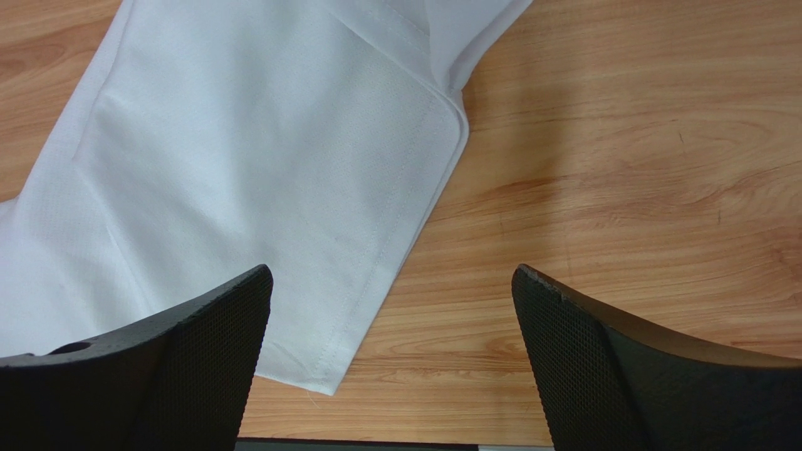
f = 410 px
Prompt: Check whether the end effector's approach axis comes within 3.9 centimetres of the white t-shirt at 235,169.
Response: no

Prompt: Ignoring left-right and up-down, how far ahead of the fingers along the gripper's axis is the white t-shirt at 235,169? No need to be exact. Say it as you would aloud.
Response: seven centimetres

